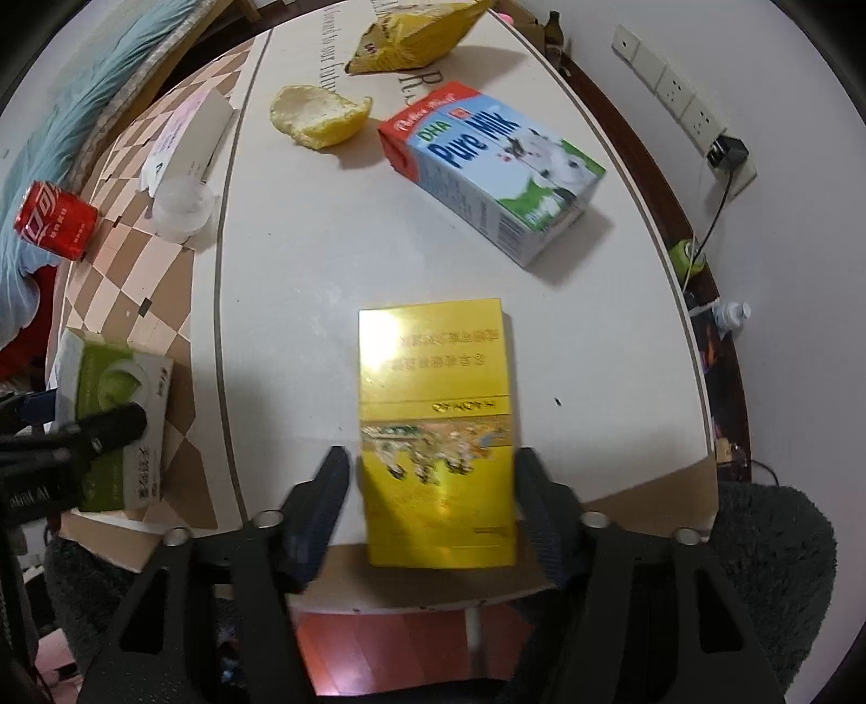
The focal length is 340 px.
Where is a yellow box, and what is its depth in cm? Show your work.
Pixel: (437, 477)
Opposite edges: (362, 437), (511, 432)
Size in the image = √((511 - 362)² + (437 - 432)²) = 149 px
Physical size ≈ 5.4 cm
Distance = focal length × physical size / size in the image = 340 × 5.4 / 149 = 12.3 cm
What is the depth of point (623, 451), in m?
0.122
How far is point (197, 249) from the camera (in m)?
0.165
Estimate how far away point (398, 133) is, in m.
0.120
